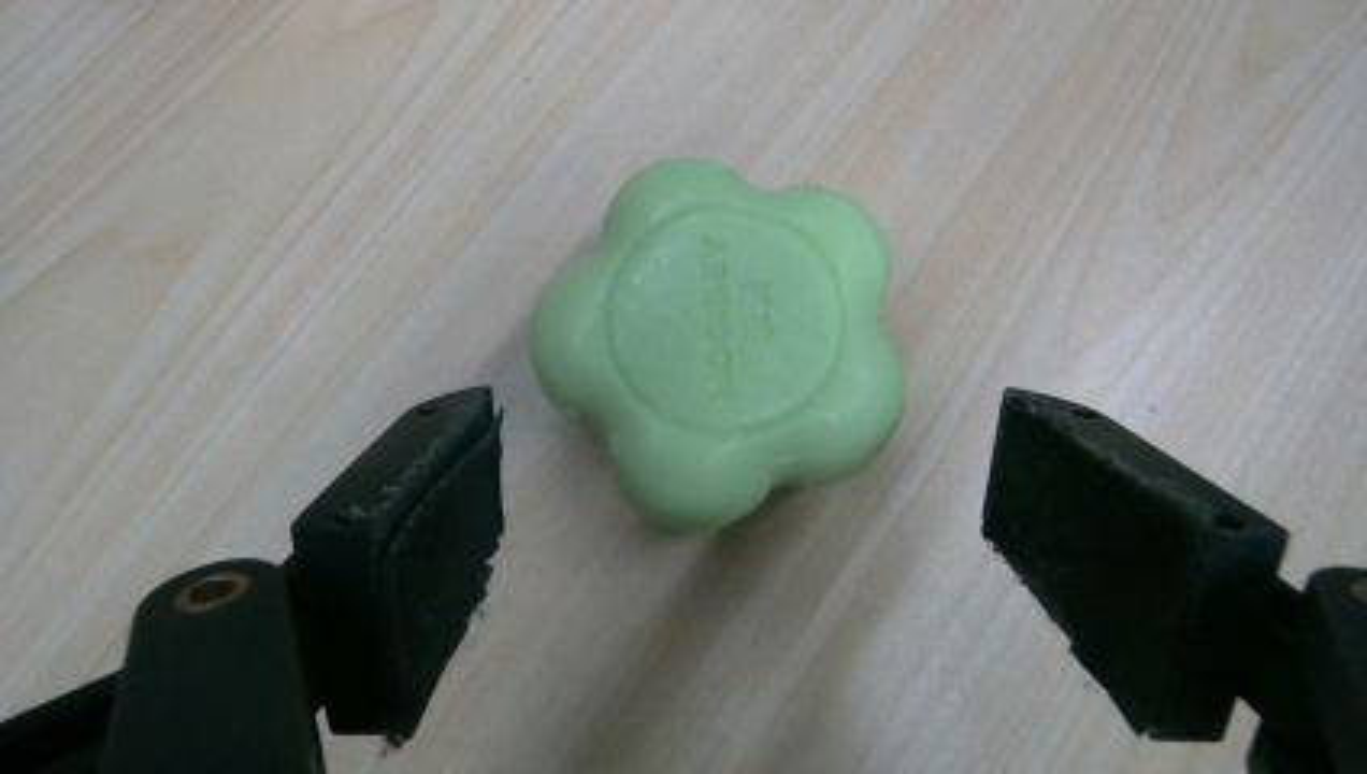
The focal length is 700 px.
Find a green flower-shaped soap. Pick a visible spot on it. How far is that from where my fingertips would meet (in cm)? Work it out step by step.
Where the fingertips would meet: pixel (747, 427), depth ≈ 11.2 cm
Green flower-shaped soap: pixel (714, 349), depth ≈ 11.0 cm
Ahead = object depth - fingertip depth = 11.0 - 11.2 = -0.2 cm
Right of the fingertips ≈ -0.5 cm
Down from the fingertips ≈ -1.2 cm
Straight-line distance = sqrt(ahead^2 + right^2 + down^2) = sqrt((-0.2)^2 + (-0.5)^2 + (-1.2)^2) = 1.3 cm
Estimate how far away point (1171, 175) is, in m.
0.15
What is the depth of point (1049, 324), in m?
0.15
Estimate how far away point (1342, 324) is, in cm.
14.6
